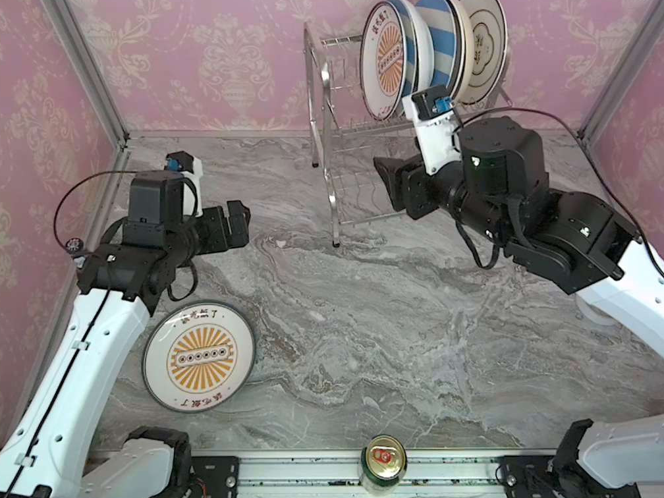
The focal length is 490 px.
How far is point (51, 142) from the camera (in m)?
0.99
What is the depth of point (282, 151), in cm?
120.3
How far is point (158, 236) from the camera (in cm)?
56.6
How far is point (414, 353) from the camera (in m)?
0.89
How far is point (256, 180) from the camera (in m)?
1.15
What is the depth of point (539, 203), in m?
0.47
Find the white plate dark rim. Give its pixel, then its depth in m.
(490, 27), 0.838 m
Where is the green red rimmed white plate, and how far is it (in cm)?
(470, 49), 77.2 cm
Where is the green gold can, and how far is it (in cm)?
(384, 463), 67.7 cm
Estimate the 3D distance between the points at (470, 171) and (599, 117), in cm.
91.7
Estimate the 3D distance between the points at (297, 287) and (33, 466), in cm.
60.4
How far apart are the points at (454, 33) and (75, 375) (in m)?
0.67
